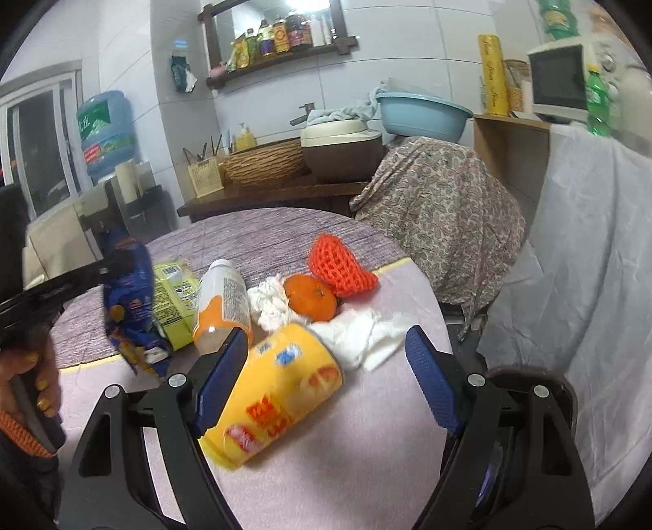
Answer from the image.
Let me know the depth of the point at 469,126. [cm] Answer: The camera is 91 cm from the point at 469,126.
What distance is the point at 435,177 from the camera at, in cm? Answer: 66 cm, roughly.
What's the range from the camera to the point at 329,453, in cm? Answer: Close to 15 cm.
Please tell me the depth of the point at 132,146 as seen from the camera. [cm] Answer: Close to 82 cm.
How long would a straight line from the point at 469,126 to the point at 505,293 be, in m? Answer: ~0.81 m
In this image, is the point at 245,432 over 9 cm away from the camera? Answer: yes
